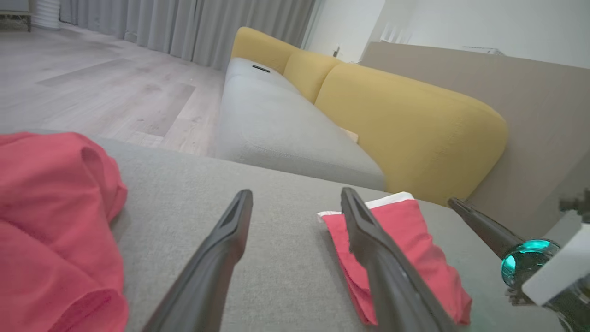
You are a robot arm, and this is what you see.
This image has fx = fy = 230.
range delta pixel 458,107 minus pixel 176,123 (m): -0.60
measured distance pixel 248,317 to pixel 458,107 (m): 0.82
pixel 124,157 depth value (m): 0.31
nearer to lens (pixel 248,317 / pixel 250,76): pixel 248,317
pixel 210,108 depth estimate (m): 1.72
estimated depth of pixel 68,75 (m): 1.32
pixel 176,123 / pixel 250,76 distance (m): 0.53
